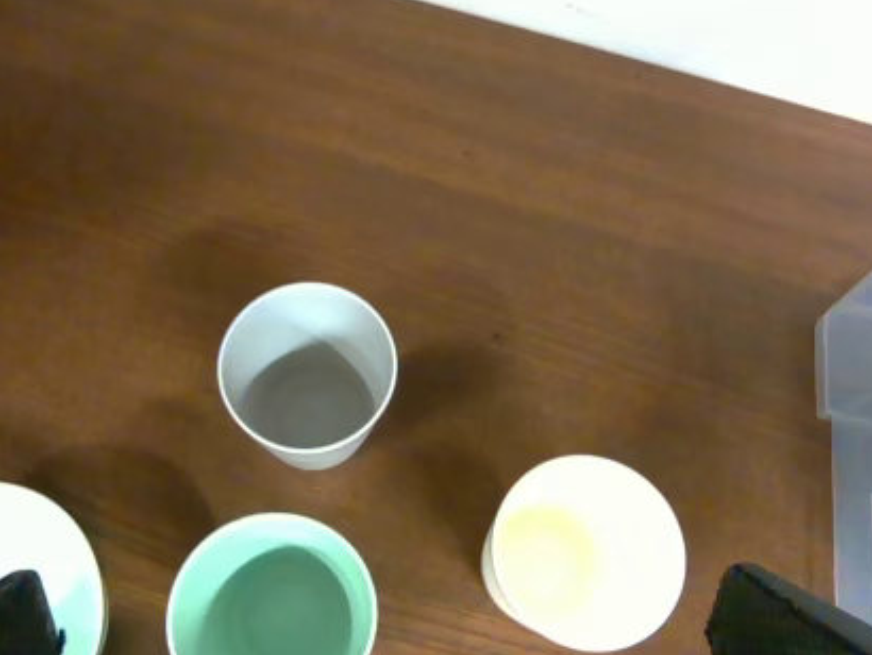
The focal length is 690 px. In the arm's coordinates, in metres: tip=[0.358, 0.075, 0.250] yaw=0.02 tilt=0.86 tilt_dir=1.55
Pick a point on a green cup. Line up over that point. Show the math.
Green cup: at (273, 613)
Where the gripper would land: (362, 635)
Offset right in the picture ≈ -0.043 m
Offset up in the picture ≈ 0.011 m
Picture right, in the arm's axes = (cos(yaw), sin(yaw)) = (cos(0.02), sin(0.02)) = (1.000, 0.020)
Picture up, in the arm's axes = (-sin(yaw), cos(yaw)) = (-0.020, 1.000)
Move = offset right * picture right + offset up * picture up = -0.043 * (1.000, 0.020) + 0.011 * (-0.020, 1.000) = (-0.043, 0.010) m
Target = tip + move = (0.358, 0.075) + (-0.043, 0.010) = (0.315, 0.085) m
Distance to move = sqrt((-0.043)^2 + 0.010^2) = 0.044 m
Lined up to begin with (within 0.02 m)? 0.044 >= 0.02, so no
